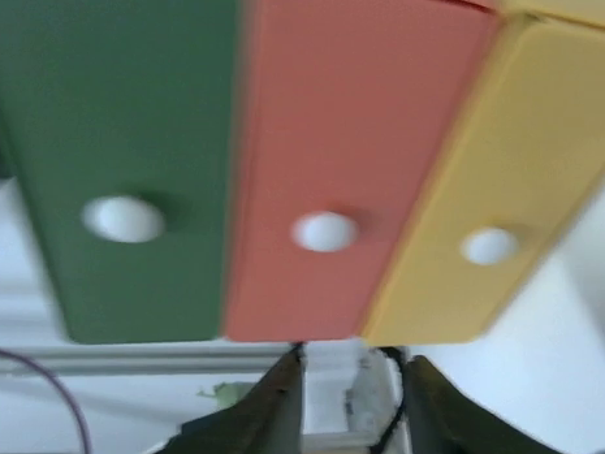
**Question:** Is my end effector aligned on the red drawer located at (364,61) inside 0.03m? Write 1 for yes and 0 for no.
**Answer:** 0

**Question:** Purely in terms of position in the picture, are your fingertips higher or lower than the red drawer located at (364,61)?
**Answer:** lower

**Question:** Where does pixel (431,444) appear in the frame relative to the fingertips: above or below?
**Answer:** below

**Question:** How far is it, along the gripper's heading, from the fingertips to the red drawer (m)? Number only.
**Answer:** 0.071

